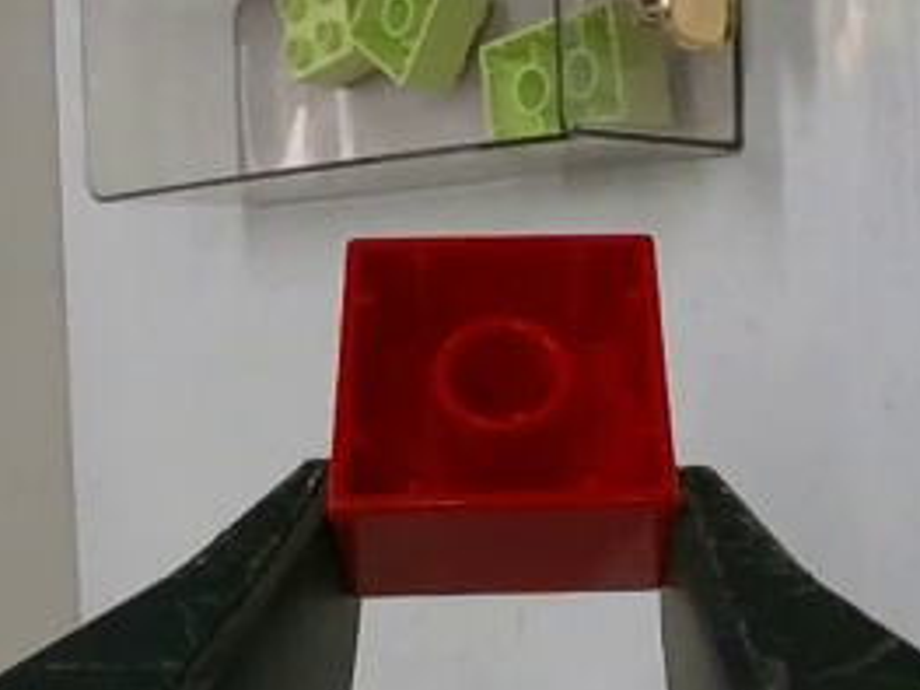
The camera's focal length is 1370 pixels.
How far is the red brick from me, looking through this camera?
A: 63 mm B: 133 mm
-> B
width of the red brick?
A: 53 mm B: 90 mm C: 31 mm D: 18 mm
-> C
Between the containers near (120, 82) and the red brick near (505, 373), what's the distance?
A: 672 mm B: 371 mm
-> B
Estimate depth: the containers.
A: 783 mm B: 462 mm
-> B
